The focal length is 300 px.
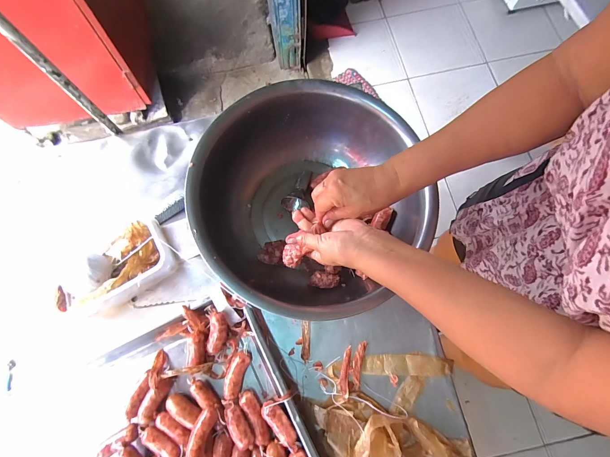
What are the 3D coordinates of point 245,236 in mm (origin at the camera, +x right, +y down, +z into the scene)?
(-109, 16, 545)

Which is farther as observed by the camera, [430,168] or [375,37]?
[375,37]

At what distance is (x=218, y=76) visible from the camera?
164.8 centimetres

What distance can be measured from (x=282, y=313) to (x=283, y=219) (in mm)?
213

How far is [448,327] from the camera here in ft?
1.026

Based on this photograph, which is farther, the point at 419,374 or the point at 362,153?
the point at 362,153

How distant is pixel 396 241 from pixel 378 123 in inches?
9.73

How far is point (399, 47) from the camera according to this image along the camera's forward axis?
5.183ft

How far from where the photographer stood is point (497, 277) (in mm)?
438

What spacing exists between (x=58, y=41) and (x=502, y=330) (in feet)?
4.795

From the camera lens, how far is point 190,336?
1.629 ft

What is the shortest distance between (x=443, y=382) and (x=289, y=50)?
1.526 metres

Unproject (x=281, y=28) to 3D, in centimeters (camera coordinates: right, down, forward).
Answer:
(-10.9, -89.7, 139.2)

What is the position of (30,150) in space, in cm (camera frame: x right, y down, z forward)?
(-136.8, -38.4, 151.0)

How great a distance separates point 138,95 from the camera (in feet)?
4.402

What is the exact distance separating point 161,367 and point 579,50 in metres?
0.684

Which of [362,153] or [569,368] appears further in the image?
[362,153]

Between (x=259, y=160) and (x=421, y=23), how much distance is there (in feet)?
5.247

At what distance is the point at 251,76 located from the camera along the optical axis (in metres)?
1.635

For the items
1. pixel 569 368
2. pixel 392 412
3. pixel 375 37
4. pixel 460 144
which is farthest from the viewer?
pixel 375 37

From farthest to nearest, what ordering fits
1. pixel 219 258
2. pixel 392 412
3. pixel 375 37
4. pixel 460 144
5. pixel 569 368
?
pixel 375 37
pixel 392 412
pixel 219 258
pixel 460 144
pixel 569 368

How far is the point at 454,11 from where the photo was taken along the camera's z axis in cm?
164.1

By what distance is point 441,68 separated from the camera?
1.541 meters
